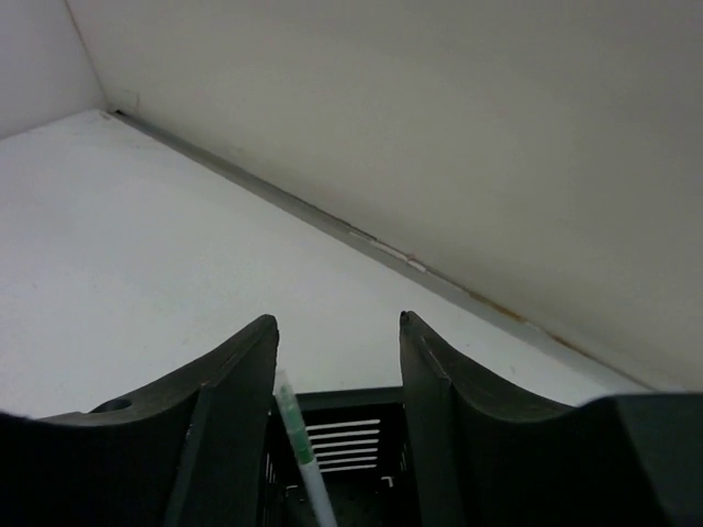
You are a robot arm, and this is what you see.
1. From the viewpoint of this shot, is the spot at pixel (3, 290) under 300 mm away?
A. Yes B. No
B
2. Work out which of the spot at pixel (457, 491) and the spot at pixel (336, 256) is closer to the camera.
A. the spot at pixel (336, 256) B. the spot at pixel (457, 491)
B
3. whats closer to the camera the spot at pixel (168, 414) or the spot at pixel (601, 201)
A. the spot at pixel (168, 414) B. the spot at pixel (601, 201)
A
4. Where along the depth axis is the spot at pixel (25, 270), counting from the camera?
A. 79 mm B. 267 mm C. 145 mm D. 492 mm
D
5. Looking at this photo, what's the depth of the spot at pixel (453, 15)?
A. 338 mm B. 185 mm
A
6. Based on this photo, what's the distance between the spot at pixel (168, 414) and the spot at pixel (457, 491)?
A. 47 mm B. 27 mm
A
